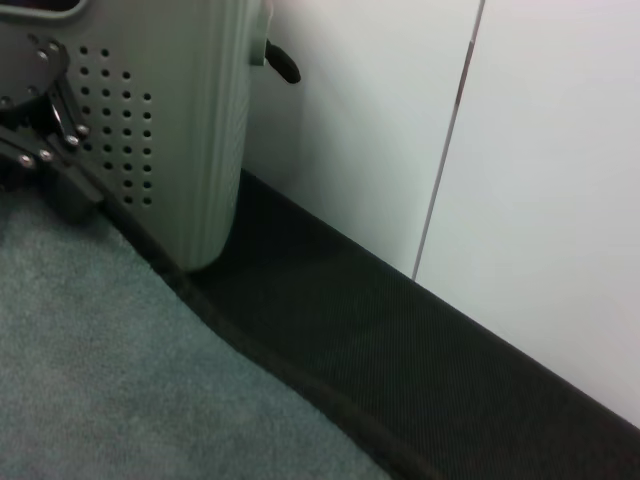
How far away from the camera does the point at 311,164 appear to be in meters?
0.616

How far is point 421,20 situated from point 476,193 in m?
0.137

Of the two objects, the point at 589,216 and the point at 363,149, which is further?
the point at 363,149

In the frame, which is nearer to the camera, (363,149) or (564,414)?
(564,414)

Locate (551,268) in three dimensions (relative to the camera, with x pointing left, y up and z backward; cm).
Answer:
(-16.0, -1.9, -43.5)

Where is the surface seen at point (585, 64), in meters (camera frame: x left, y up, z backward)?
(-0.160, 0.109, -0.378)

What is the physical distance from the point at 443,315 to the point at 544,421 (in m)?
0.120

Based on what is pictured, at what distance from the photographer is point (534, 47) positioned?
0.399 meters

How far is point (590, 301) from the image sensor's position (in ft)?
1.375

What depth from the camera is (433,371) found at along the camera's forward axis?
1.457 feet

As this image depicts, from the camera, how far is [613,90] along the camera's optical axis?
36.9 cm

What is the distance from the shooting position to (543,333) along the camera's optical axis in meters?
0.456

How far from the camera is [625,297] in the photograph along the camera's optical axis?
39.9 cm

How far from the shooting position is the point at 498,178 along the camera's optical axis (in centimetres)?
44.8

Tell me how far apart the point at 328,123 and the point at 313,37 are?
78 millimetres

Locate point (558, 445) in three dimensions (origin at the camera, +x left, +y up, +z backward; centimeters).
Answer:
(-15.1, -13.3, -39.8)

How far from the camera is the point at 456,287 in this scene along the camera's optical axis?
510mm

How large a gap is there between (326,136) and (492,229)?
7.76 inches

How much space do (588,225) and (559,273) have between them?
0.043 meters

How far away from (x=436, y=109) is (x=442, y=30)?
0.058 m
